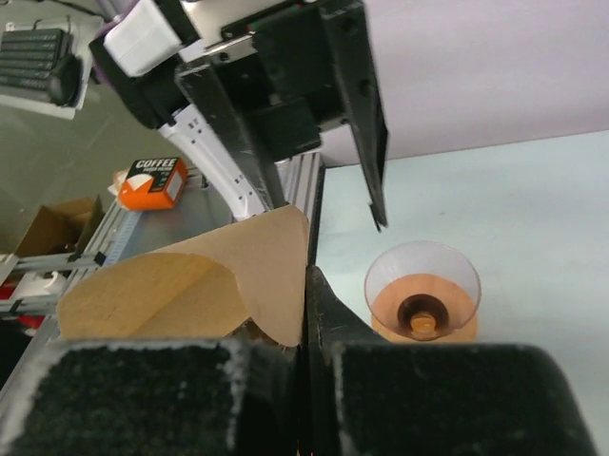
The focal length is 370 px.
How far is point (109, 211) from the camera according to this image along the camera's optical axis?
39.74 inches

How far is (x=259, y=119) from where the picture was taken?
24.3 cm

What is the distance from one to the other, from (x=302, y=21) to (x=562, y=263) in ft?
1.88

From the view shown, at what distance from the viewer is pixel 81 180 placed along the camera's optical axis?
1.57m

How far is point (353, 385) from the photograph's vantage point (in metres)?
0.03

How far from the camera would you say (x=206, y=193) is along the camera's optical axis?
3.084 ft

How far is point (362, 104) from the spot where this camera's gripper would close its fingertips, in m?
0.11

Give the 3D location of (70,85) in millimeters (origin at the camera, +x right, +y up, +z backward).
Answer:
(-426, 259, -659)

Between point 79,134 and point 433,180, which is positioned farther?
point 79,134

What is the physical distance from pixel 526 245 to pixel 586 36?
39.3cm

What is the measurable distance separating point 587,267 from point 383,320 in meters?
0.36

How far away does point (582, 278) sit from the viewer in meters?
0.55

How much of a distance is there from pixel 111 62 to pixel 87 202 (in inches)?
41.60

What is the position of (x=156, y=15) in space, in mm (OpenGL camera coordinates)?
(-136, 192, -329)

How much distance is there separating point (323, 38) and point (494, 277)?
1.683ft

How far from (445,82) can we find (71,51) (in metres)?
0.72

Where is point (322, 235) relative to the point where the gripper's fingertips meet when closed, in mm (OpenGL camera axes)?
(28, 7, -596)

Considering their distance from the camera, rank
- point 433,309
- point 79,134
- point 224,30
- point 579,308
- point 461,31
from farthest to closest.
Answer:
point 79,134, point 461,31, point 579,308, point 433,309, point 224,30

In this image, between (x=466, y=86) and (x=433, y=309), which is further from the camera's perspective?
(x=466, y=86)

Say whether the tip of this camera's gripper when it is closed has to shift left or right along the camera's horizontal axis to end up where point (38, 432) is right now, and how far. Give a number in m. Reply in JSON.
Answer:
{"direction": "left", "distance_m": 0.021}

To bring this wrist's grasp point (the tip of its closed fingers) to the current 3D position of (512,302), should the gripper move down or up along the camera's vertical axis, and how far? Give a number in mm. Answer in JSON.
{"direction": "down", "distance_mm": 92}

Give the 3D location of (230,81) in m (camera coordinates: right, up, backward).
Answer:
(-0.048, 0.091, -0.227)

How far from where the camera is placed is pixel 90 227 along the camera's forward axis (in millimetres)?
1252

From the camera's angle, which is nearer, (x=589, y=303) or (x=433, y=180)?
(x=589, y=303)

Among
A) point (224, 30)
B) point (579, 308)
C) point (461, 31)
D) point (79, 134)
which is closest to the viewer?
point (224, 30)

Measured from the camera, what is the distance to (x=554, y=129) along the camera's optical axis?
31.33 inches

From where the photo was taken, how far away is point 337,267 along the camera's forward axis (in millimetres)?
685
